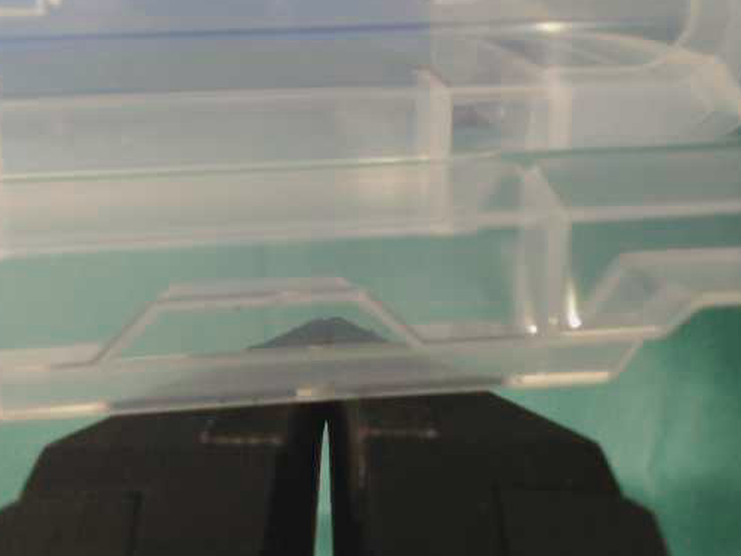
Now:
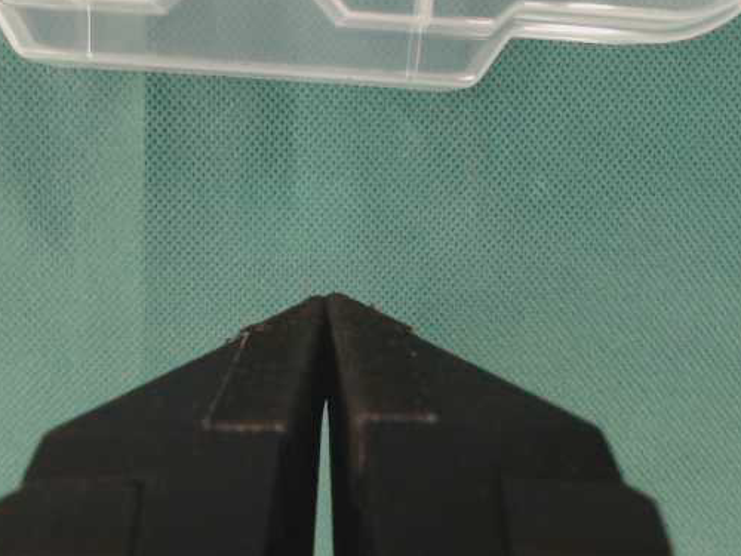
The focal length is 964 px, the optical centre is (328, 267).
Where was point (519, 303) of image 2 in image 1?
out of view
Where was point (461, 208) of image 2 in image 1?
out of view
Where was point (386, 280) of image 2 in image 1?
out of view
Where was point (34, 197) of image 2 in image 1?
out of view
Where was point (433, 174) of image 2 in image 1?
out of view
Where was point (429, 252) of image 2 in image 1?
out of view
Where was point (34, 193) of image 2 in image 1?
out of view
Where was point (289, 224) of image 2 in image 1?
out of view
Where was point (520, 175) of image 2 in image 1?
out of view
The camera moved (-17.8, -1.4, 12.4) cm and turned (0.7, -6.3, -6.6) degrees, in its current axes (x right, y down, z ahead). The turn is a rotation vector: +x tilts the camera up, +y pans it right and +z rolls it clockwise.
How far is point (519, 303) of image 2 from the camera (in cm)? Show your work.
In image 1: out of view, so can't triangulate
Estimated depth ≈ 20.1 cm
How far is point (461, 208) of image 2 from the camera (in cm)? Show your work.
In image 1: out of view, so can't triangulate
Estimated depth ≈ 19.5 cm
